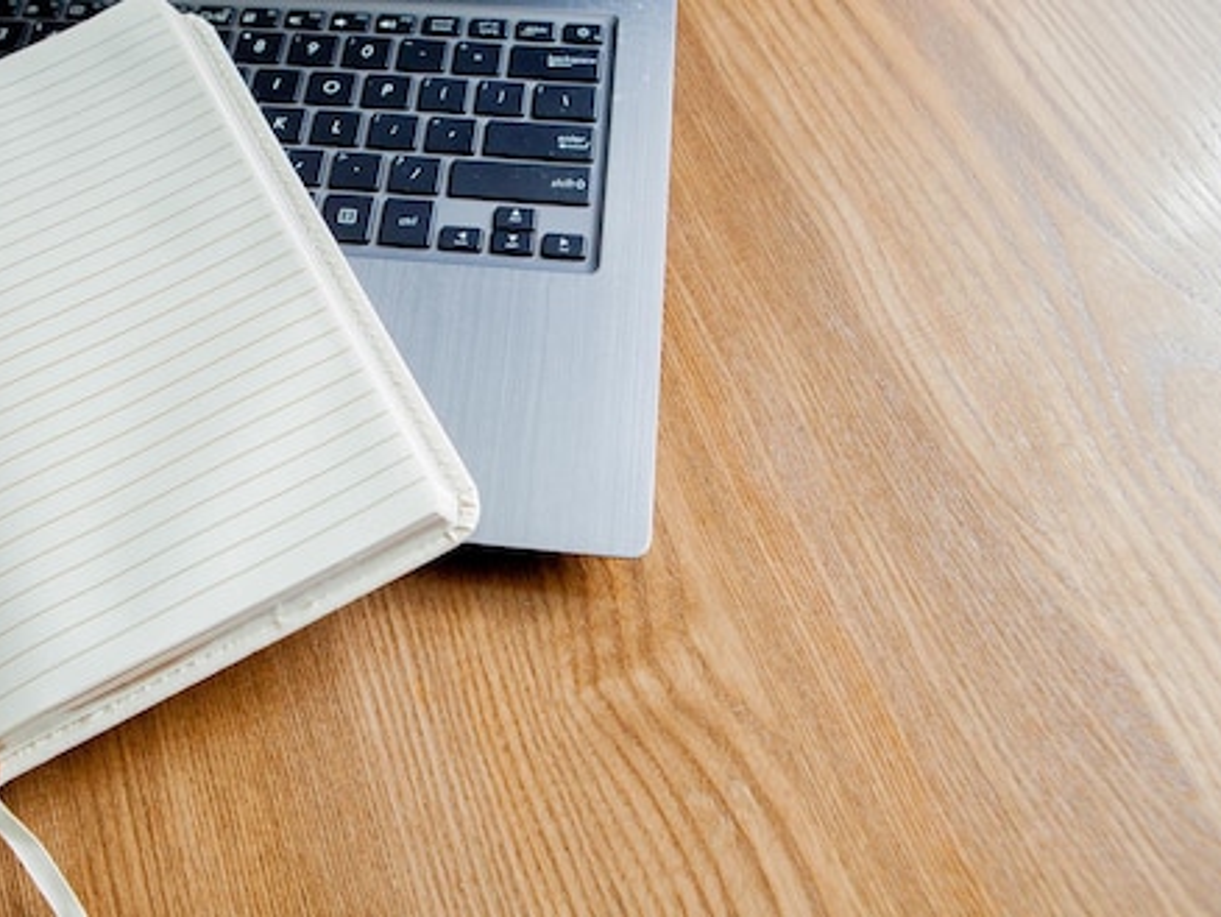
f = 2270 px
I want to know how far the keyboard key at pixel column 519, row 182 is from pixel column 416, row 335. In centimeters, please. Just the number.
7
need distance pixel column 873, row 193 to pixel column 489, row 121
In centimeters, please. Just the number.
13
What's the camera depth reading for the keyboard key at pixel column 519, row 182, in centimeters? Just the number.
73
